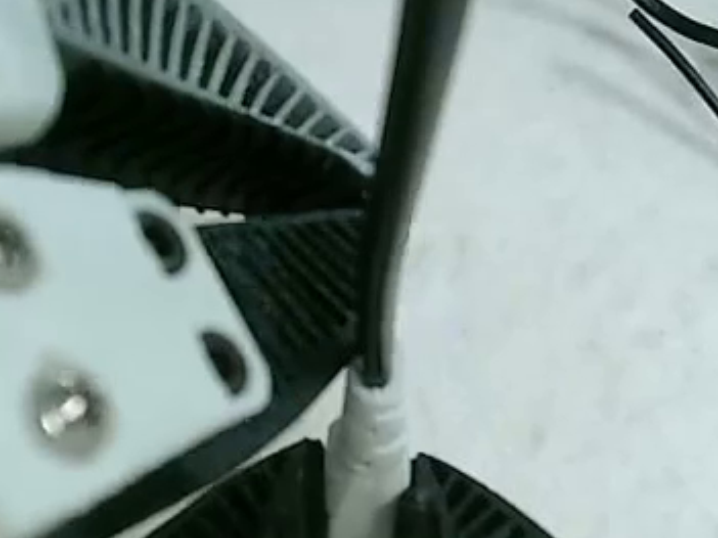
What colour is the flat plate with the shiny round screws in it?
White

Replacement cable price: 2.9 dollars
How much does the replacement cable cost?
2.9 dollars

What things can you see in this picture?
Black ribbed gripper fingers, a white plate with metal screws, a thick black cable-like strip joined to a pale tube-shaped piece, and thin black cords on a pale surface.

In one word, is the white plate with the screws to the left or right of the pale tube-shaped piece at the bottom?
Left

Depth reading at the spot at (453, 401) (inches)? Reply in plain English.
From the lens, the spot at (453, 401) is about 9.8in away.

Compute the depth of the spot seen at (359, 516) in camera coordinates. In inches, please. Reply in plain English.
The range from the camera to the spot seen at (359, 516) is 4.8in.

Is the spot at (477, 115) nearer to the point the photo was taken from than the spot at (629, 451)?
No.

